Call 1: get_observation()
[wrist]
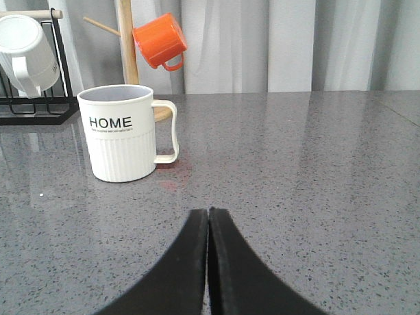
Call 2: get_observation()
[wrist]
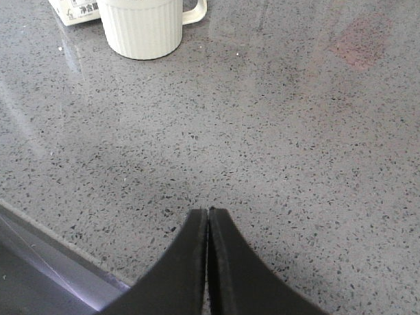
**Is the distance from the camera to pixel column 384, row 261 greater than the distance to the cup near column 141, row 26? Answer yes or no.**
no

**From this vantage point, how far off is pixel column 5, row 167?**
25.2 cm

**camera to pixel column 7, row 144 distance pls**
26.4 cm

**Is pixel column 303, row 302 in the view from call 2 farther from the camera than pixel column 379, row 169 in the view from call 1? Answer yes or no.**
no

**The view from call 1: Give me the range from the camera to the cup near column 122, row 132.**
36.0 cm

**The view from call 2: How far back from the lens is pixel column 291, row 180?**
25.7 cm

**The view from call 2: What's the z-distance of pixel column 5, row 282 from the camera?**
21.1 cm

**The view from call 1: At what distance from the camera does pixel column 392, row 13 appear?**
68.8 cm

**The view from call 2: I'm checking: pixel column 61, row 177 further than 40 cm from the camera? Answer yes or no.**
no

